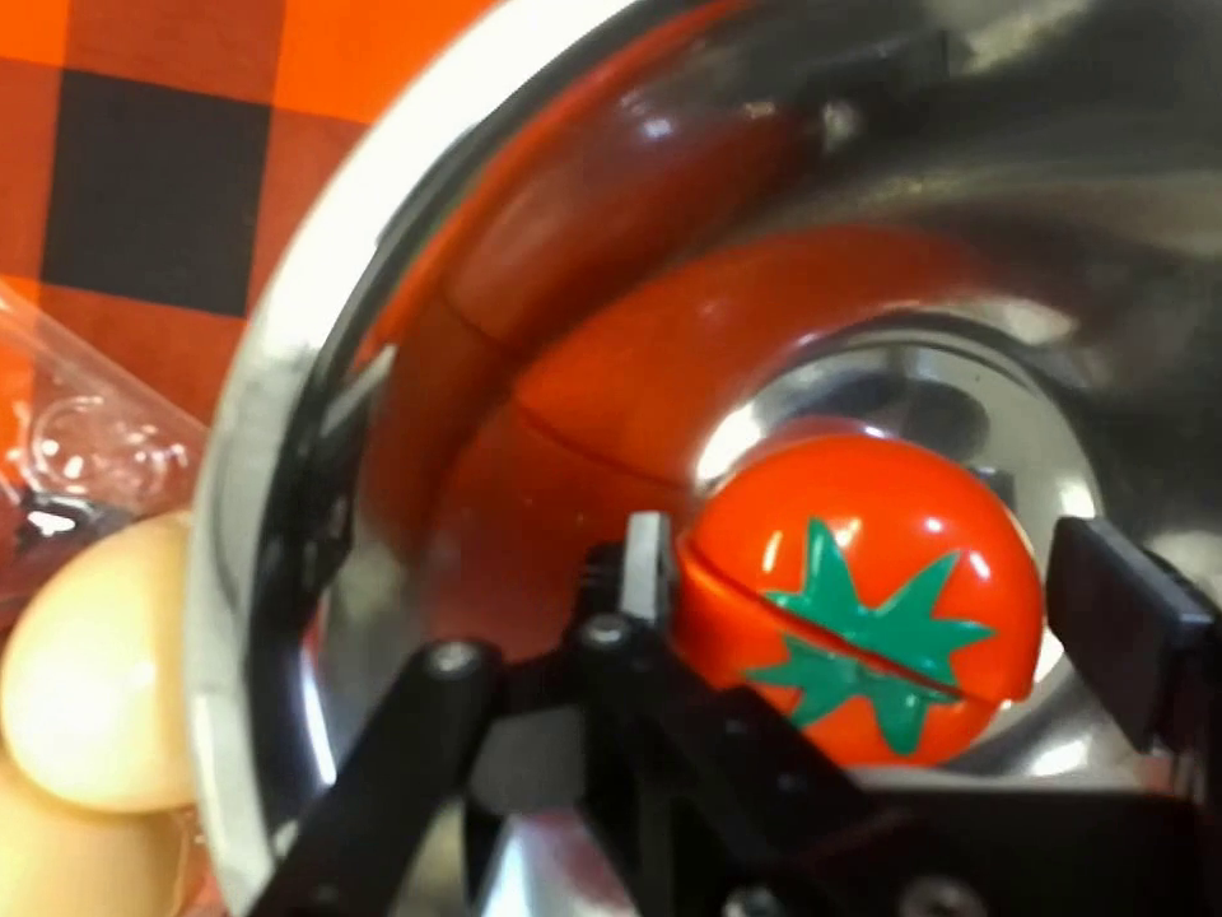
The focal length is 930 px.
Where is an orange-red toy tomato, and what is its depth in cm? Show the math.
Pixel: (857, 571)
Edges: (713, 497), (1024, 694)
Span in the image = √((1024 − 713)² + (694 − 497)²) = 368 px
True span ≈ 5.4 cm
Distance = focal length × true span ÷ span in the image = 930 × 5.4 ÷ 368 = 13.6 cm
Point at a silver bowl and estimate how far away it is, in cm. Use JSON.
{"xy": [1202, 167], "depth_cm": 13.3}
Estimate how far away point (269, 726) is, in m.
0.119
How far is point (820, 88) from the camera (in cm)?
12.3
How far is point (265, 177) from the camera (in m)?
0.177
